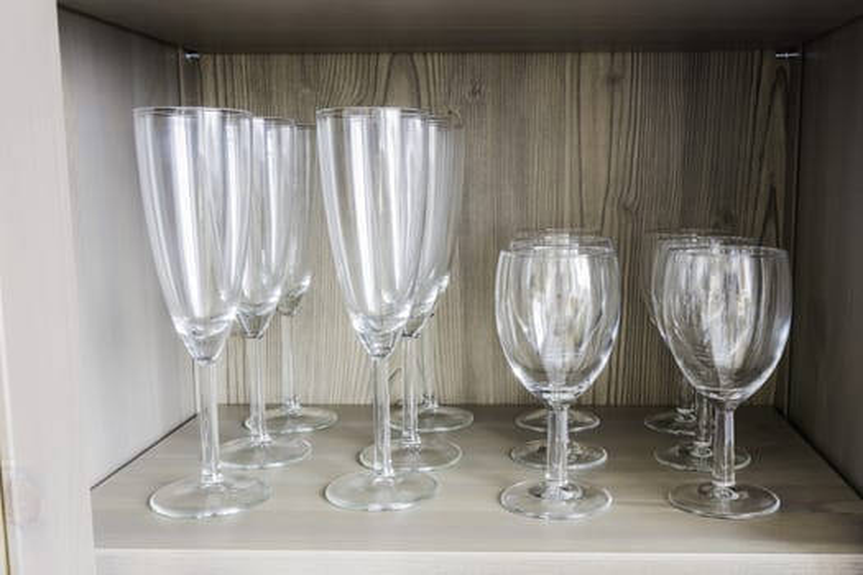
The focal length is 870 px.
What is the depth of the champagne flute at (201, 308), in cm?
54.5
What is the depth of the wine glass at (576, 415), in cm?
73.1
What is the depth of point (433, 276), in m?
0.712
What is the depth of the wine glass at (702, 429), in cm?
66.7
